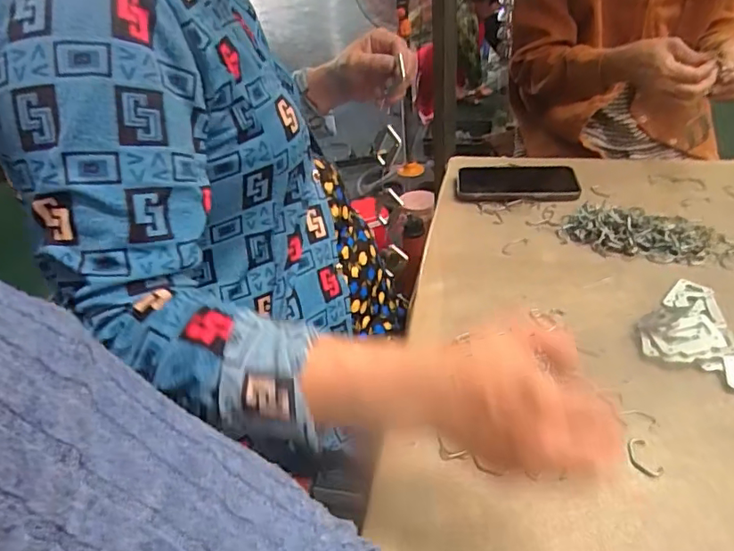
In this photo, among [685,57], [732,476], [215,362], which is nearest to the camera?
[215,362]

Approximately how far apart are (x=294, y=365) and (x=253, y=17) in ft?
1.387

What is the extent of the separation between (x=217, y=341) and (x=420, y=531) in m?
0.192

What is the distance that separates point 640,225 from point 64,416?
638mm

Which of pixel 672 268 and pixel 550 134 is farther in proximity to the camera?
pixel 550 134

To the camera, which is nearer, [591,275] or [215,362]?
[215,362]

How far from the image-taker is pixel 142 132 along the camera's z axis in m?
0.334

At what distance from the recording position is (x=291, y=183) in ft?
1.654

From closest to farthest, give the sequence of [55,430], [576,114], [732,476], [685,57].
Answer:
[55,430], [732,476], [685,57], [576,114]

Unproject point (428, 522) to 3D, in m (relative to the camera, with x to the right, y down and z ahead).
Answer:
(0.043, 0.172, 0.375)

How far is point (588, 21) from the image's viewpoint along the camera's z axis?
0.931 metres

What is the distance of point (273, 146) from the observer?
46.1 cm

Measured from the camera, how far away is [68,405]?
153mm

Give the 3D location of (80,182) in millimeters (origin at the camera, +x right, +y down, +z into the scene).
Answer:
(-172, -56, 322)

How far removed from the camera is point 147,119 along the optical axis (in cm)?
33.5

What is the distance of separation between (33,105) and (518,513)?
1.347ft

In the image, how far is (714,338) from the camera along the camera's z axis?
0.477m

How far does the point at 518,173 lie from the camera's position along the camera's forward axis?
2.518 ft

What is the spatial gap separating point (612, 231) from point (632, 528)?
362mm

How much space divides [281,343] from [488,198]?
48.8cm

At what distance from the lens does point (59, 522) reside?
14.8cm

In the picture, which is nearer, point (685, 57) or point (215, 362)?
point (215, 362)

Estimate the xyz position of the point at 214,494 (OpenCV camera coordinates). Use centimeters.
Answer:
(-5.4, 7.7, 18.8)
